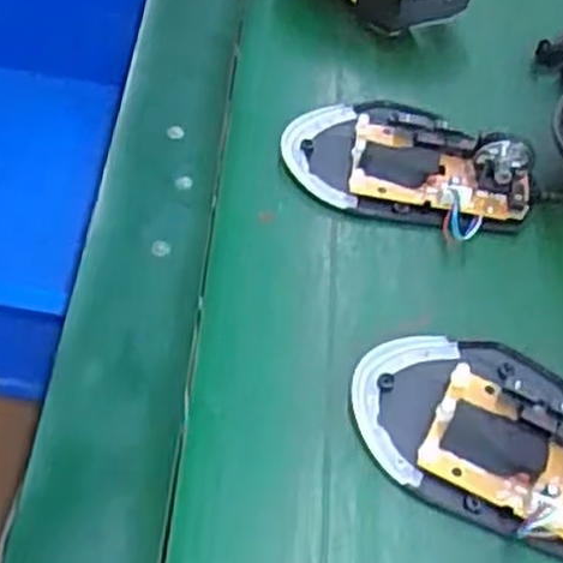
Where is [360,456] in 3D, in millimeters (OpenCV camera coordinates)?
(29, 63, 337)

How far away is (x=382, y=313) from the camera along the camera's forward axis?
36.9cm

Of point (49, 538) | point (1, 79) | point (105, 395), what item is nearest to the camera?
point (49, 538)

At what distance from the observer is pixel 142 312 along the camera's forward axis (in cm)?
36.8

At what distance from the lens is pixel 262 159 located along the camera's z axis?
0.42 m

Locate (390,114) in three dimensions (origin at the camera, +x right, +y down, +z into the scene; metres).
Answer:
(0.051, -0.078, 0.425)

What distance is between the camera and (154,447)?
335mm

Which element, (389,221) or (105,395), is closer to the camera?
(105,395)

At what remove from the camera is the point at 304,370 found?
1.155 feet

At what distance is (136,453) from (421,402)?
106 mm

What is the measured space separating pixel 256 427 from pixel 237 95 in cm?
17.9

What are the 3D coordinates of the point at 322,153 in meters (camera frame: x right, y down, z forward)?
(0.019, -0.059, 0.418)

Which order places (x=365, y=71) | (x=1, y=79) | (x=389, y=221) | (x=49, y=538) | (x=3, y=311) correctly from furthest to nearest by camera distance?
1. (x=1, y=79)
2. (x=3, y=311)
3. (x=365, y=71)
4. (x=389, y=221)
5. (x=49, y=538)

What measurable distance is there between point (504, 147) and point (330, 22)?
0.429ft

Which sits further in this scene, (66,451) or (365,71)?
(365,71)

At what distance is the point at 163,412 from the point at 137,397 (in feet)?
0.04

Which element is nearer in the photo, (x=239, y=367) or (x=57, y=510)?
(x=57, y=510)

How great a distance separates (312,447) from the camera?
337 millimetres

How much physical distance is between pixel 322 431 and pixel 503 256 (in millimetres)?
117

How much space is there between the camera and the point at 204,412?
0.35m

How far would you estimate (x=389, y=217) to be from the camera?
1.319 feet

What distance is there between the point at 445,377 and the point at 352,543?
0.07 m

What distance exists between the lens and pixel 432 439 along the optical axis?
331mm
